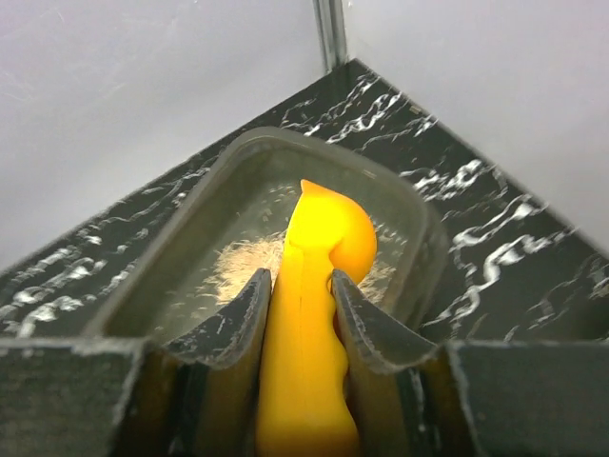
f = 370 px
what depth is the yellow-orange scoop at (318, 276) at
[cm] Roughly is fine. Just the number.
13
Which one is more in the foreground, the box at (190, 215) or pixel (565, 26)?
pixel (565, 26)
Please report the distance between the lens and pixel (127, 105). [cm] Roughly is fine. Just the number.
49
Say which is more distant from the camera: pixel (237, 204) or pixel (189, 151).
pixel (189, 151)
